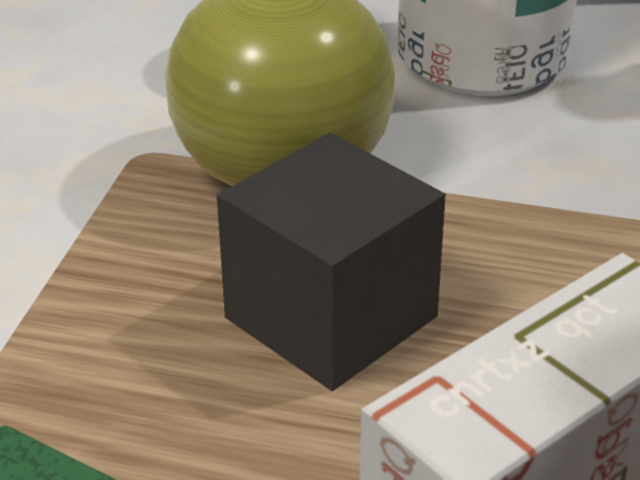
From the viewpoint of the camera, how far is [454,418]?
23.7cm

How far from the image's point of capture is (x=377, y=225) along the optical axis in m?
0.355

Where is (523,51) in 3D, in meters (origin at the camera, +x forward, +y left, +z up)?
(0.485, -0.077, 0.072)

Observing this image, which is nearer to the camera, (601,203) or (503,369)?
(503,369)

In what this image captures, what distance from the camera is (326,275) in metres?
0.345

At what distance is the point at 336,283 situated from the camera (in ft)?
1.136

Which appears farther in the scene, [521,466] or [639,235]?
[639,235]

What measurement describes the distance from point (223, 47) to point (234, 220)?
67mm

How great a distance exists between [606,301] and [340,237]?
4.08 inches

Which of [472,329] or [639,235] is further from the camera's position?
[639,235]

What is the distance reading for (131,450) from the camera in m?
0.352

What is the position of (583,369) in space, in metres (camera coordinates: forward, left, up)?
(0.247, -0.051, -0.025)

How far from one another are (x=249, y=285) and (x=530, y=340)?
5.43 inches

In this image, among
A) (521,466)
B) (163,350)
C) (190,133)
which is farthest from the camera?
(190,133)

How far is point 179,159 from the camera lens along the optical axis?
46.6cm

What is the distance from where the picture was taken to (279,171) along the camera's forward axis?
377 millimetres

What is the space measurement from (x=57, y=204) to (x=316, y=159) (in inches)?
4.39

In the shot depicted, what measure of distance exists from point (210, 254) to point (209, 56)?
2.56 inches

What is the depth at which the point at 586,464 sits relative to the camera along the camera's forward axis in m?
0.247

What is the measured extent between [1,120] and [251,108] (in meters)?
0.134

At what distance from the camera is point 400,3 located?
0.504m

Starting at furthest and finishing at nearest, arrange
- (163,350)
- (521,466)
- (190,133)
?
1. (190,133)
2. (163,350)
3. (521,466)

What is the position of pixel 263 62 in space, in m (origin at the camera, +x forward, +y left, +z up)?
(0.399, 0.018, 0.055)
